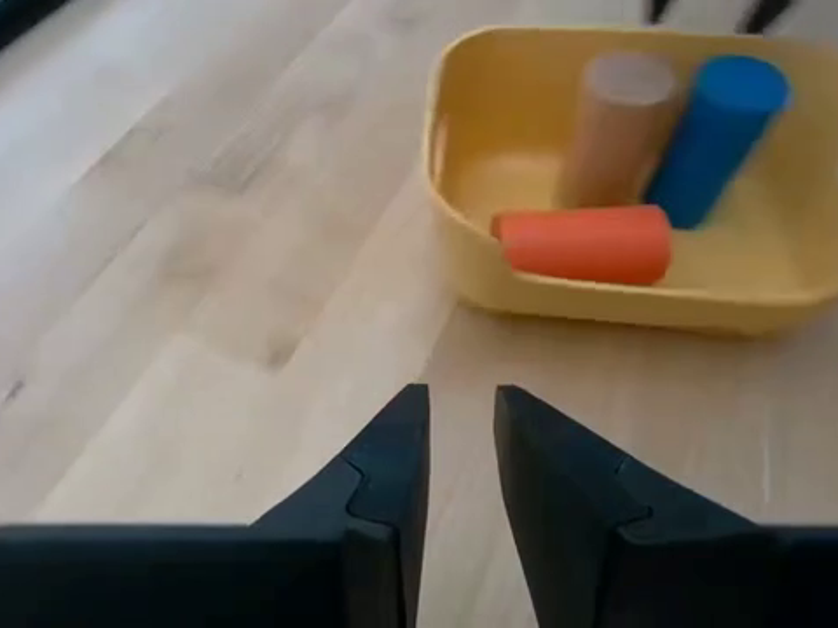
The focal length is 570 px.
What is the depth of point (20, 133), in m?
0.278
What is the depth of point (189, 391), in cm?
20.6
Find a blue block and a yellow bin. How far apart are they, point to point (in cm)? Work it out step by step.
Blue block: pixel (739, 95), depth ≈ 18.6 cm
Yellow bin: pixel (824, 220), depth ≈ 20.7 cm
Gap across the image ≈ 5.8 cm
Depth gap = 20.7 - 18.6 = 2.1 cm
Total distance = √(gap across the image² + depth gap²) = √(5.8² + 2.1²) = 6.2 cm
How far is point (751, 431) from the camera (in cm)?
19.4
